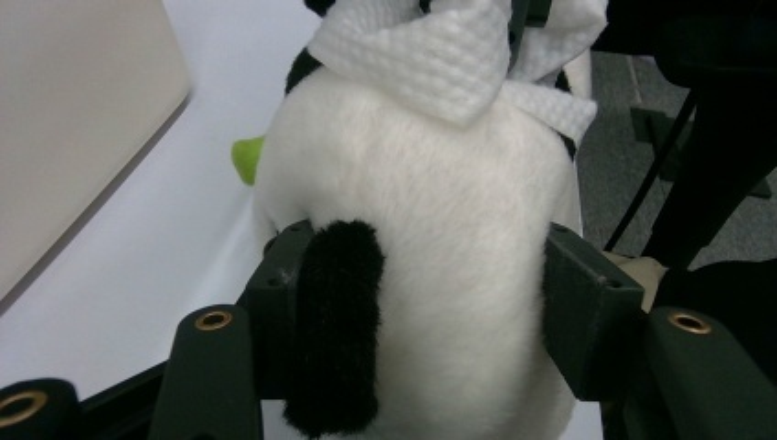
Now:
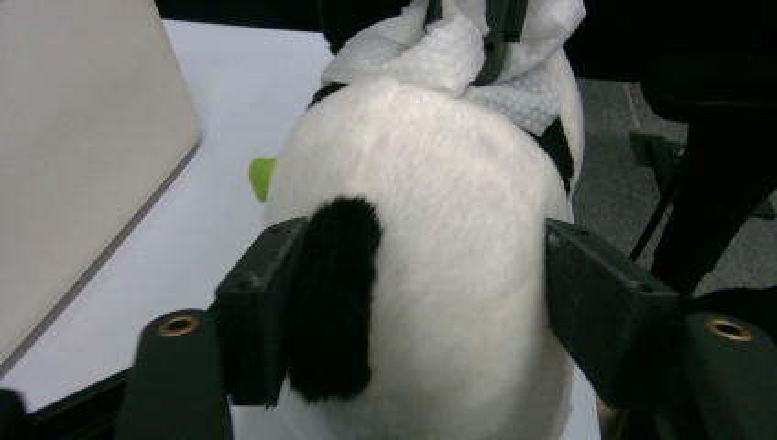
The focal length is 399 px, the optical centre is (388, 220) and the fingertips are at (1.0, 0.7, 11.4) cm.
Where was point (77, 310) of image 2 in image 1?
[64, 266]
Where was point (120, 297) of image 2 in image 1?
[107, 255]
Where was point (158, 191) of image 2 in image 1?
[146, 147]
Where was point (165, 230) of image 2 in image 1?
[154, 188]
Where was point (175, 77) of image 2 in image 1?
[162, 27]
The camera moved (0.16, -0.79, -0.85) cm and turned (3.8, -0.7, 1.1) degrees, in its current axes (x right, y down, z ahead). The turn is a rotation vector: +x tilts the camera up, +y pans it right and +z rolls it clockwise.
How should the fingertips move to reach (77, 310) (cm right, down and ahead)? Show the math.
In image 1: (64, 266)
Lens distortion: small
Without the rotation = (64, 266) rotated by (-3.8, 0.7, -1.1) degrees = (70, 299)
Disparity in y = 299 − 310 = -11 px
Pixels from centre = 299 − 220 = 79 px
Depth = (focal length × move down − pixels from centre × move ahead) ÷ disparity = (399 × (-0.79) − 79 × (-0.85)) ÷ (-11) = (-315.21 − (-67.15)) ÷ (-11) = -248.06 ÷ (-11) = 22.6 cm
Right of the camera ≈ -17.8 cm
Down from the camera ≈ 5.2 cm
Offset = (right, down, depth) − fingertips = (-17.8, 5.2, 22.6) − (1.0, 0.7, 11.4) = (-18.8, 4.5, 11.2) cm
Is that point where the fingertips would close? no
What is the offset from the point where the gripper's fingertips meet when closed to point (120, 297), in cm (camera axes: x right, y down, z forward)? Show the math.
In image 1: (107, 255)
Lens distortion: small, but the parallax is too slight for a reliable depth
Depth by eye ≈ 23.8 cm
Right of the camera ≈ -16.2 cm
Down from the camera ≈ 4.7 cm
Offset = (right, down, depth) − fingertips = (-16.2, 4.7, 23.8) − (1.0, 0.7, 11.4) = (-17.2, 4.0, 12.4) cm
Is that point where the fingertips would close? no
